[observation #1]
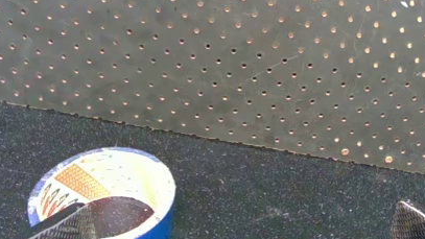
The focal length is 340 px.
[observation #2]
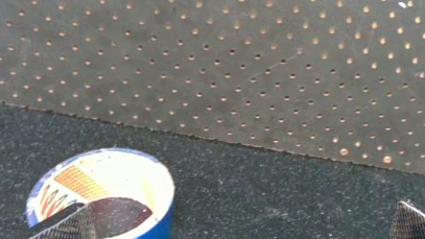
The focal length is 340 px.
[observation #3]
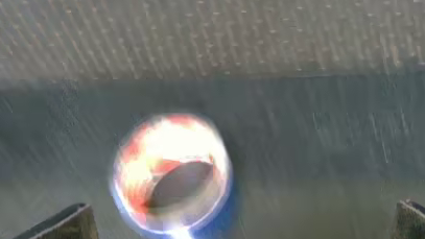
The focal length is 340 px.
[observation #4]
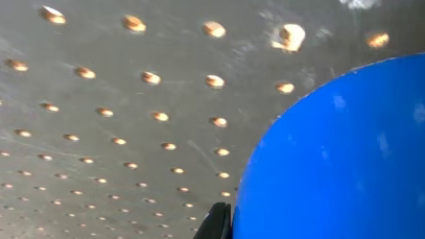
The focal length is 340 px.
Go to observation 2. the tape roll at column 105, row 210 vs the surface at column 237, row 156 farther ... The surface at column 237, row 156.
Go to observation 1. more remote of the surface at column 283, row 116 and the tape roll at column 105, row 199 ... The surface at column 283, row 116.
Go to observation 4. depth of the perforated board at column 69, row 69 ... 4in.
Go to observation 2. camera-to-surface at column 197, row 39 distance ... 13in.
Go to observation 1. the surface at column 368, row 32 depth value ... 12in.
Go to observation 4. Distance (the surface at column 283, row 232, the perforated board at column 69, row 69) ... 3in.
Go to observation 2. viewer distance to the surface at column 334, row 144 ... 15in.
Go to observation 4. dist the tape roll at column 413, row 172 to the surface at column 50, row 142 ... 6in.
